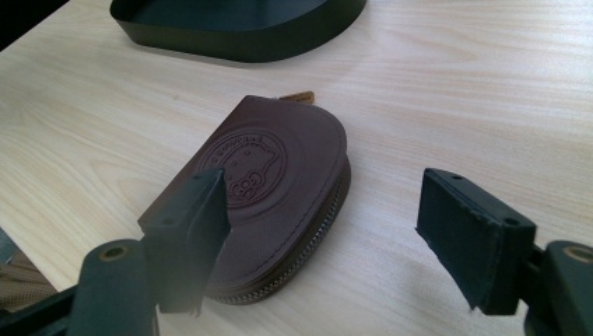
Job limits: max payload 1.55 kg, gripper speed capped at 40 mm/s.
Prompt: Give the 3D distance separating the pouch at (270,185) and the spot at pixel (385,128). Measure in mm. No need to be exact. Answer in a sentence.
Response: The pouch at (270,185) and the spot at pixel (385,128) are 79 mm apart.

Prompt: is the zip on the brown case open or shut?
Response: The zip looks shut.

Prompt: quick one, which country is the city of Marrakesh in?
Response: Marrakesh is in Morocco.

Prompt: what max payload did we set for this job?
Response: 1.55 kg

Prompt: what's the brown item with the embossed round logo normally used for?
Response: carrying small personal items

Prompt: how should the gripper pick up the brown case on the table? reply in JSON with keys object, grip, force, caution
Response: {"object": "brown case", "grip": "jaws on opposite sides of the body", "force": "gentle to moderate", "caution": "don't snag the zip or pull tab"}

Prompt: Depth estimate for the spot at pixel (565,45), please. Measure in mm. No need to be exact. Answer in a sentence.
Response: From the lens, the spot at pixel (565,45) is about 175 mm away.

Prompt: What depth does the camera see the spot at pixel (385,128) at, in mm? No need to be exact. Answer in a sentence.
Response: The camera sees the spot at pixel (385,128) at a depth of 179 mm.

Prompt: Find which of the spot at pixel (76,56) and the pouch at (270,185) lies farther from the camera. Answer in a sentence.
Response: Comparing the spot at pixel (76,56) with the pouch at (270,185), the object at greater depth is the spot at pixel (76,56).

